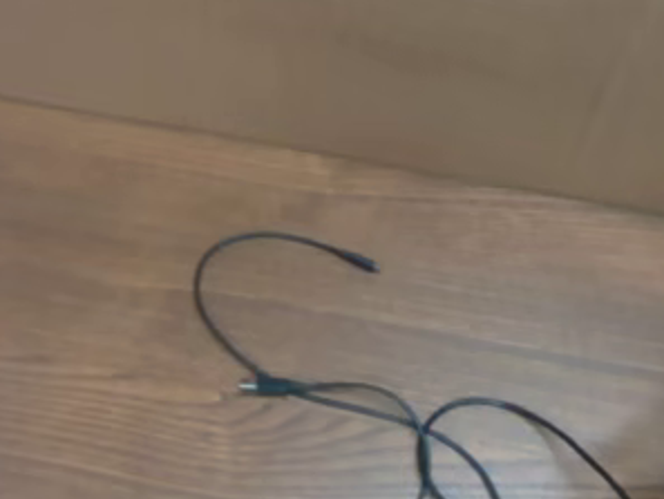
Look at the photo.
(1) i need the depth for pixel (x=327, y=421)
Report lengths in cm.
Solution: 57.6 centimetres
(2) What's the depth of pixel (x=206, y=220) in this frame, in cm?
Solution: 68.6 centimetres
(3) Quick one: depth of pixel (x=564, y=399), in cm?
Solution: 57.5 centimetres
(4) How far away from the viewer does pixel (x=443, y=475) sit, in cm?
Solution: 54.7 centimetres
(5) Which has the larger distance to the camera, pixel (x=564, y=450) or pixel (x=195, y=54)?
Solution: pixel (x=195, y=54)
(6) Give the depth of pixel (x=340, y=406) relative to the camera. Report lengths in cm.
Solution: 58.2 centimetres
